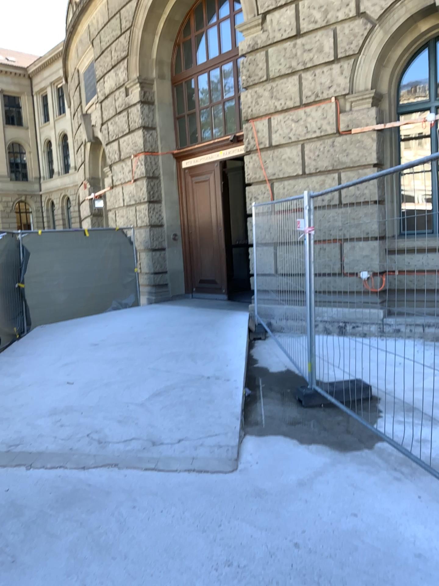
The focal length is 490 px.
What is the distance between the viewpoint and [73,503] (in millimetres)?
2941

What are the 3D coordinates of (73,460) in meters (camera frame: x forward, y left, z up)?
(3.54, 1.06, -1.22)

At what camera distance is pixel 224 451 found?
141 inches

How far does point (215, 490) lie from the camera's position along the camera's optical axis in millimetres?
3059

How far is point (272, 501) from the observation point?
2887 millimetres

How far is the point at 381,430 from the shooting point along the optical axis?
3.93 meters

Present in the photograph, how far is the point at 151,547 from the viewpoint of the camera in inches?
97.3

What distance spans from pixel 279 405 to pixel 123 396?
4.95 feet

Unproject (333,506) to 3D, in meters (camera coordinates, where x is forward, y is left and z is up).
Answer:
(2.80, -0.65, -1.23)

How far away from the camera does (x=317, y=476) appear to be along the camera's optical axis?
3.18 m

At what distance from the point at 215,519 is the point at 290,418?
165 cm

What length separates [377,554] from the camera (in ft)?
7.71

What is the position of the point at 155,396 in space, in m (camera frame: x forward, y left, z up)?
(4.74, 0.63, -1.01)

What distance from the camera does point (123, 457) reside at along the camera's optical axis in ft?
11.6

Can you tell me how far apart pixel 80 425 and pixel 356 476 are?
7.46ft
